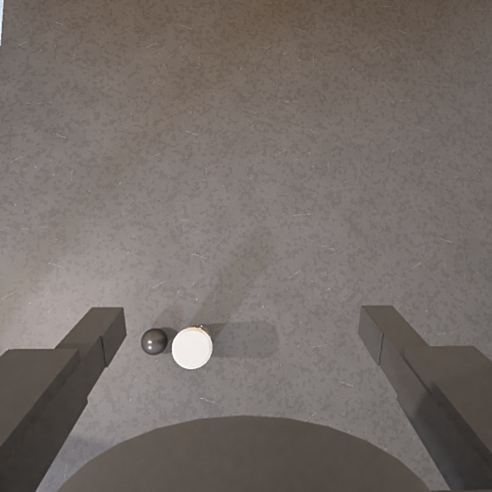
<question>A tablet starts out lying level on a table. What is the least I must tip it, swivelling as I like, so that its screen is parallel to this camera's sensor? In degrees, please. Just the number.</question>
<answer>13</answer>
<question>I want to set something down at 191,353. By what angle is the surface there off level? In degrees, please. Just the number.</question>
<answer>0</answer>
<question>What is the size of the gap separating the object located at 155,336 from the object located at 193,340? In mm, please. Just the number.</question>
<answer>18</answer>
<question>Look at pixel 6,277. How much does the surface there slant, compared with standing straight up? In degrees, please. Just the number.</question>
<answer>90</answer>
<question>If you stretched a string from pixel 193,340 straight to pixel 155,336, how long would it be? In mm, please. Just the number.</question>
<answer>113</answer>
